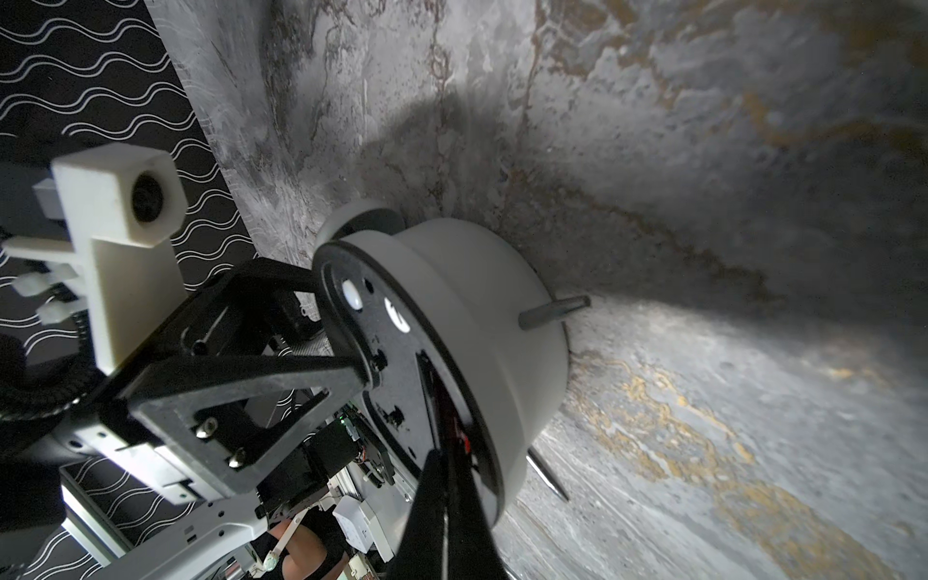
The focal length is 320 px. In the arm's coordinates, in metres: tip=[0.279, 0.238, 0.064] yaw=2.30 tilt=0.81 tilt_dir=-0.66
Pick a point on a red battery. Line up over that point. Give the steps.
Red battery: at (467, 446)
Going straight down, the gripper lands at: (560, 358)
Offset right in the picture ≈ 0.004 m
Offset up in the picture ≈ 0.012 m (measured parallel to the ground, though from here the point appears below the landing spot)
Picture right, in the arm's axes = (cos(yaw), sin(yaw)) = (cos(2.30), sin(2.30)) = (-0.666, 0.746)
Picture up, in the arm's axes = (-sin(yaw), cos(yaw)) = (-0.746, -0.666)
Move = offset right × picture right + offset up × picture up = 0.004 × (-0.666, 0.746) + 0.012 × (-0.746, -0.666) = (-0.012, -0.005) m
Target = tip + move = (0.279, 0.238) + (-0.012, -0.005) = (0.267, 0.233) m
Distance to move = √((-0.012)² + (-0.005)²) = 0.013 m
Lined up to begin with (within 0.02 m)? 0.013 < 0.02, so yes
